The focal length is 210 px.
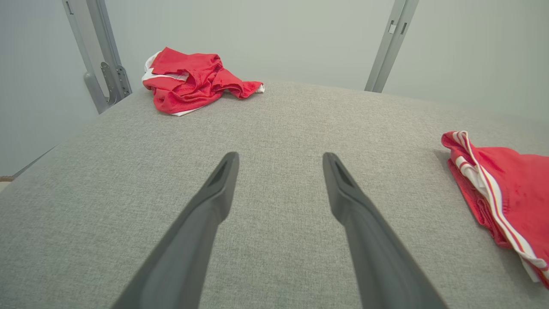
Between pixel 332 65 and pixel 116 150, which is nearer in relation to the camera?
pixel 116 150

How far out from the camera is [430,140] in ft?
0.996

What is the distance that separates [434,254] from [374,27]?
0.697 meters

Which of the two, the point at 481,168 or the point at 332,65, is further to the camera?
the point at 332,65

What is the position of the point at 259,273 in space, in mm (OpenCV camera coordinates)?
(-10, 96, 160)

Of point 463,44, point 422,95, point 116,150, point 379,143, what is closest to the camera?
point 116,150

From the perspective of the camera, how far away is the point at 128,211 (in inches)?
7.29

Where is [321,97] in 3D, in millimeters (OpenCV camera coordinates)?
(87, -93, 387)

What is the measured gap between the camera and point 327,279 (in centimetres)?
16.1

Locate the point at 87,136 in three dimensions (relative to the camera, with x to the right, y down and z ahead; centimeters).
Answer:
(-23.2, -1.5, 25.5)

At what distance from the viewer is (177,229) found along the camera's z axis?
6.7 centimetres

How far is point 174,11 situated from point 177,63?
40.7 cm

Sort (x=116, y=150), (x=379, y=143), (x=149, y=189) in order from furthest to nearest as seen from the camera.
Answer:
(x=379, y=143)
(x=116, y=150)
(x=149, y=189)

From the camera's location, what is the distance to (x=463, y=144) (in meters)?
0.240

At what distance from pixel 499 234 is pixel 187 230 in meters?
0.277

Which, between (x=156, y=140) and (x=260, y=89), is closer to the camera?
(x=156, y=140)

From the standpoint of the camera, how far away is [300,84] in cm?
43.8

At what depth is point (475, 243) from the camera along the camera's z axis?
0.187 meters

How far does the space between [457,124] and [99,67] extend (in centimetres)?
100.7

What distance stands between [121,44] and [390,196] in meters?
0.909

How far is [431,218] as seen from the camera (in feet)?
0.667

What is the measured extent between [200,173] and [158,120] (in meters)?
0.125

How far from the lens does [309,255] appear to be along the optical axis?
172 millimetres
